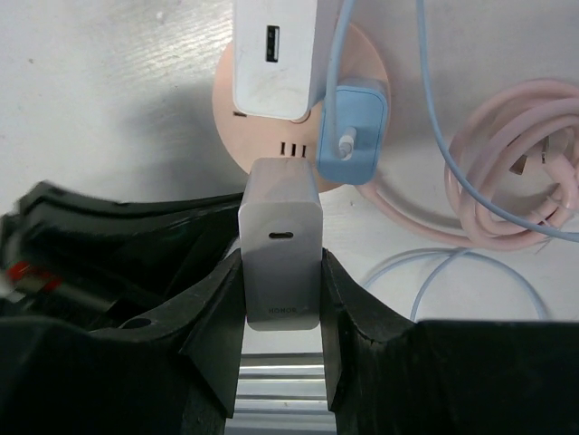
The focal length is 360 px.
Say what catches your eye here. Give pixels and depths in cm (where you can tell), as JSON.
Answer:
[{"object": "adapter block", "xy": [274, 55], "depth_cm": 13.3}, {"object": "coiled cable", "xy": [516, 172]}, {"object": "charger block", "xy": [281, 245], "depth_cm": 12.1}, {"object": "socket hub", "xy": [228, 105]}, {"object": "plug", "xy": [355, 128], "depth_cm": 15.2}]

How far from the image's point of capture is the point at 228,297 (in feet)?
0.353

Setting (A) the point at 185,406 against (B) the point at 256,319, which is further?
(B) the point at 256,319

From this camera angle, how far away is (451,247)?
0.243m

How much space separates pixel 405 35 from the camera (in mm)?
193

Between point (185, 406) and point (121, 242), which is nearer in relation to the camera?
point (185, 406)

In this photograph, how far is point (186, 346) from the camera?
0.230 feet

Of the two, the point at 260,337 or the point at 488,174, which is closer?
the point at 488,174

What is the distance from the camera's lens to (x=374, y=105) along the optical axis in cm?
14.8

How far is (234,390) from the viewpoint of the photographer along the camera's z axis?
0.120 m

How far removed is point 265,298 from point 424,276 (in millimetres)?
164

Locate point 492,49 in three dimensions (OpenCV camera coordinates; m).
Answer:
(0.104, -0.088, 0.187)

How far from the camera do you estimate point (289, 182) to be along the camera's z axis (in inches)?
5.23

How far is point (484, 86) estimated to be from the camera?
19.6cm

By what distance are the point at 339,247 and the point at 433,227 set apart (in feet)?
0.218

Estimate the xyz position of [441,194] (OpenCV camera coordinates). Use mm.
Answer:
(93, -14, 228)

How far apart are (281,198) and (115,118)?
195 mm

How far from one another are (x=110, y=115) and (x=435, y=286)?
265 mm
